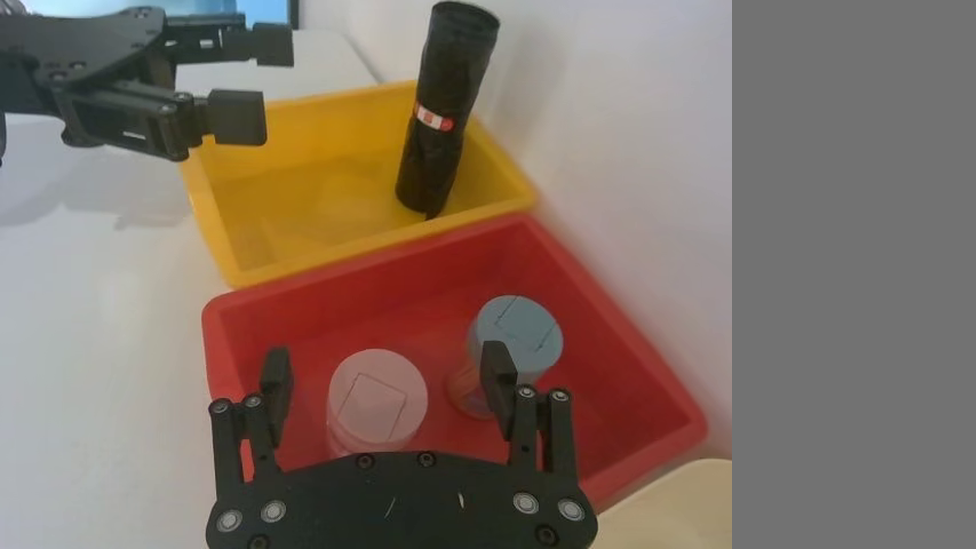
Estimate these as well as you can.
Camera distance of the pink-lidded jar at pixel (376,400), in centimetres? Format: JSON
{"value_cm": 21.7}

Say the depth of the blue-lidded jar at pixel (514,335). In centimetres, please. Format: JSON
{"value_cm": 24.6}

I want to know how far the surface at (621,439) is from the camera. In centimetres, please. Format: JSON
{"value_cm": 28.5}

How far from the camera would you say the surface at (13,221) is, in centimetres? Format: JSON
{"value_cm": 36.2}

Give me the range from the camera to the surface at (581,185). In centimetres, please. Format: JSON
{"value_cm": 31.2}

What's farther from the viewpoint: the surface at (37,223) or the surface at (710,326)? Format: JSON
{"value": "surface at (37,223)"}

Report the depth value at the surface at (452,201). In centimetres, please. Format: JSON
{"value_cm": 41.2}

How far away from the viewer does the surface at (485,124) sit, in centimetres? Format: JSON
{"value_cm": 39.0}

